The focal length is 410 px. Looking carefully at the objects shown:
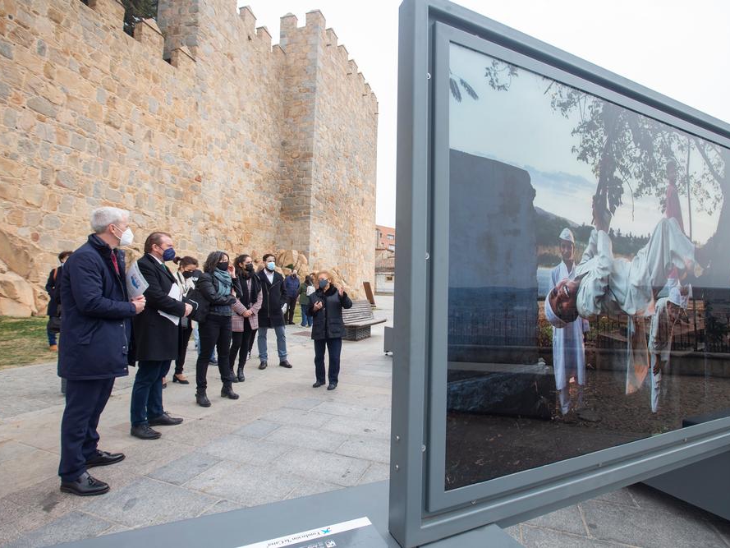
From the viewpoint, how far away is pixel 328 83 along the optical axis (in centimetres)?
1850

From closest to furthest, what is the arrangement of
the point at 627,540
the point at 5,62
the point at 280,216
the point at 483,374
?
the point at 483,374, the point at 627,540, the point at 5,62, the point at 280,216

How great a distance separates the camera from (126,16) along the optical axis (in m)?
14.1

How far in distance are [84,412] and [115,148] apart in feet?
31.1

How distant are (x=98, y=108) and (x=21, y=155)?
2.20m

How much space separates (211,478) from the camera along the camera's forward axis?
2.75 metres

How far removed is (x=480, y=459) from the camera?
128 centimetres

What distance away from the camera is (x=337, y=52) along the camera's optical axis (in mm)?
19350

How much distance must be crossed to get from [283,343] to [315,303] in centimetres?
150

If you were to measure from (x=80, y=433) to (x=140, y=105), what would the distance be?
413 inches

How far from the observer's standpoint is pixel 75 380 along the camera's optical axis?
8.71 feet

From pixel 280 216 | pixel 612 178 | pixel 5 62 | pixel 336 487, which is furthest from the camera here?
pixel 280 216

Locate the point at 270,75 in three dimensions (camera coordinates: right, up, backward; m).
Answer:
(-3.82, 8.07, -16.90)

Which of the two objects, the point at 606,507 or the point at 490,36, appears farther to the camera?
the point at 606,507

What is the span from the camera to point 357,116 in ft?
72.9

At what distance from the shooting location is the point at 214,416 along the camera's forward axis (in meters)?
4.12

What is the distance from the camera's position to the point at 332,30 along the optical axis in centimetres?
1868

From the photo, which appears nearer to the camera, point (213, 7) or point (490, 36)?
point (490, 36)

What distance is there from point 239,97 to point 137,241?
22.7 ft

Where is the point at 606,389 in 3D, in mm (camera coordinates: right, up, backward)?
(920, -438, -1551)

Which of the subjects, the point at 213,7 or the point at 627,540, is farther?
the point at 213,7

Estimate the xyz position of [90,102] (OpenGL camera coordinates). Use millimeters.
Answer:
(-6226, 3902, -9560)

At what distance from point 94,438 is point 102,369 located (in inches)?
23.6
